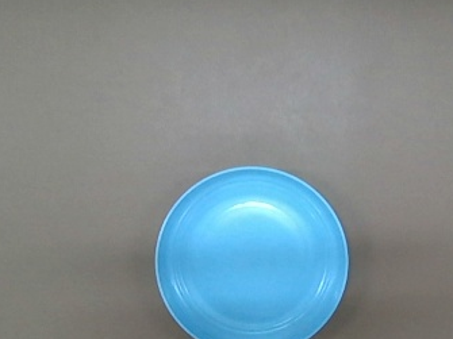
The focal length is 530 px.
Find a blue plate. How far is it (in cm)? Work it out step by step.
Pixel: (252, 243)
Opposite edges: (156, 262), (348, 262)
Apparent size = 348 - 156 = 192 px
Actual size ≈ 19.8 cm
Depth = focal length * actual size / apparent size = 530 * 19.8 / 192 = 54.7 cm
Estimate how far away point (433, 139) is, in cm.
56.1
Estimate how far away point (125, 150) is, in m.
0.558
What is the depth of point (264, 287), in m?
0.560
